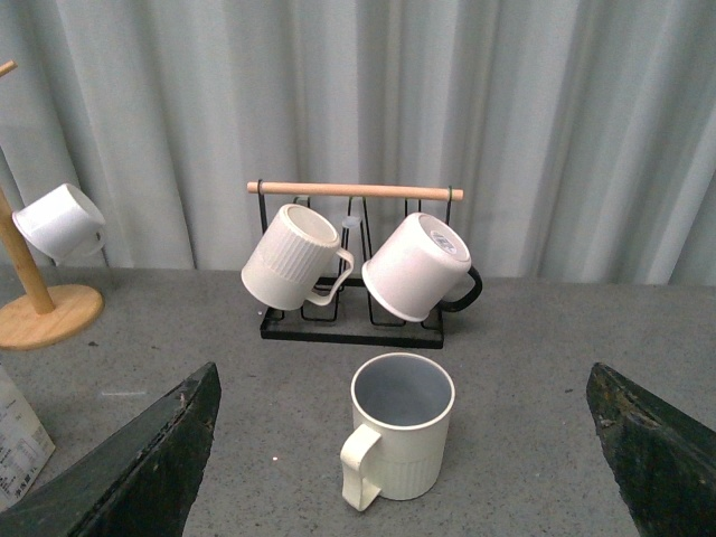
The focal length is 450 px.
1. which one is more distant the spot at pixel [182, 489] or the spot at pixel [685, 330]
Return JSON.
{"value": "spot at pixel [685, 330]"}
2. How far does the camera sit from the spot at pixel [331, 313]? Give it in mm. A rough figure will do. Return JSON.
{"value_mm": 597}
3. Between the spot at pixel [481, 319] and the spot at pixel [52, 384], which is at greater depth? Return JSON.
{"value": "spot at pixel [481, 319]"}
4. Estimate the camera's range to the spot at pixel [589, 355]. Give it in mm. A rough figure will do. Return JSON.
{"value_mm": 534}
